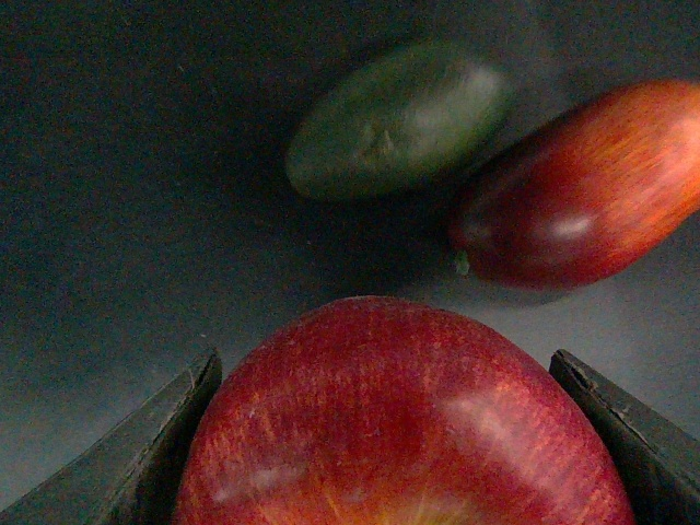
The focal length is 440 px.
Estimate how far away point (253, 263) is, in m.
0.217
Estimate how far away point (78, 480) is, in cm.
6.1
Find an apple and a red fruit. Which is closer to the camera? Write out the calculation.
Apple: pixel (387, 410), depth ~ 6.0 cm
Red fruit: pixel (572, 205), depth ~ 15.1 cm
Comparison: 6.0 < 15.1
Answer: apple
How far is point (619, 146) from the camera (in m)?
0.148
